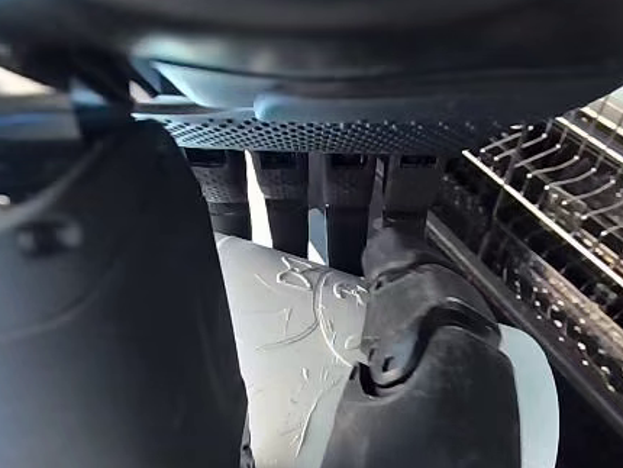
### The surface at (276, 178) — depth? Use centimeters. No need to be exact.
Roughly 14 centimeters

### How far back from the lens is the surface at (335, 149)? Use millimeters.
Roughly 86 millimeters

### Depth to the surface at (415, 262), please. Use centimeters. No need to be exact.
Roughly 10 centimeters

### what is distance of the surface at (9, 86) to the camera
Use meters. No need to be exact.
Roughly 0.05 meters

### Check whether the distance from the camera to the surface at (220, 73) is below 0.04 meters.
No

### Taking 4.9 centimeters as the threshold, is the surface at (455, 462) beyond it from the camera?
Yes

